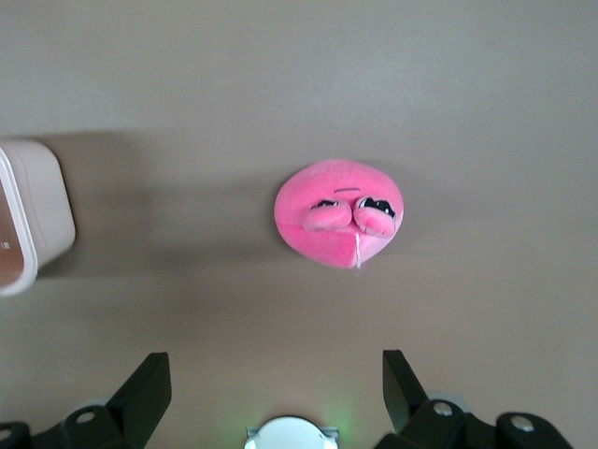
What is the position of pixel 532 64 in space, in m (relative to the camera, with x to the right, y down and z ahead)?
(0.342, -0.239, 0.529)

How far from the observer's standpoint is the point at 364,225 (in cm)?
42.5

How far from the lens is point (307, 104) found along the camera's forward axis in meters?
0.562

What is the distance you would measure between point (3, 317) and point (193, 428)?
436 mm

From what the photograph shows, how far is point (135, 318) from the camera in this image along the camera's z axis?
0.683 meters

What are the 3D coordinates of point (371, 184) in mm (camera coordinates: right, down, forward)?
(93, -55, 482)

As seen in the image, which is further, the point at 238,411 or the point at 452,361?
the point at 238,411

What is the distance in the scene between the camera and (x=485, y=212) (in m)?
0.593

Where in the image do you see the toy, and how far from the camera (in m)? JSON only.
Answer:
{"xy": [338, 213], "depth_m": 0.414}

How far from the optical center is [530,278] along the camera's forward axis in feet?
2.031

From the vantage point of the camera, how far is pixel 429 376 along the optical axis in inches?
26.88

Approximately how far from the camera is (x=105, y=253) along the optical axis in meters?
0.650

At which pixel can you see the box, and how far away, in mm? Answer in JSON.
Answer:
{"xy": [42, 201], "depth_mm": 536}

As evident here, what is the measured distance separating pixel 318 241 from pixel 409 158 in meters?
0.217

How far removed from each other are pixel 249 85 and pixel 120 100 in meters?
0.211

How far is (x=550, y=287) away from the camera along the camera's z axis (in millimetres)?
622

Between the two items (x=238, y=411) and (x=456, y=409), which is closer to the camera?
(x=456, y=409)

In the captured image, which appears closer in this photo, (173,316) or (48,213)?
(48,213)

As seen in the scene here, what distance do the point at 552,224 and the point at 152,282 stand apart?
0.700m
